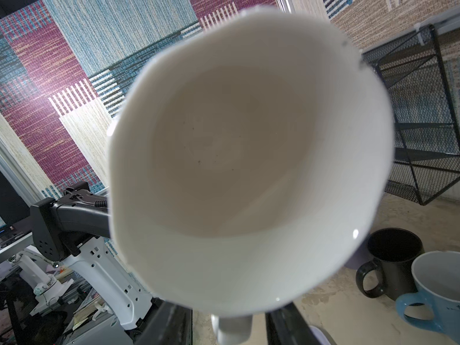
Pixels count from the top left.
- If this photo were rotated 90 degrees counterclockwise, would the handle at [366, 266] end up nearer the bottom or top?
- top
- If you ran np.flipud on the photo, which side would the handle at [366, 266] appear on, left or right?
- right
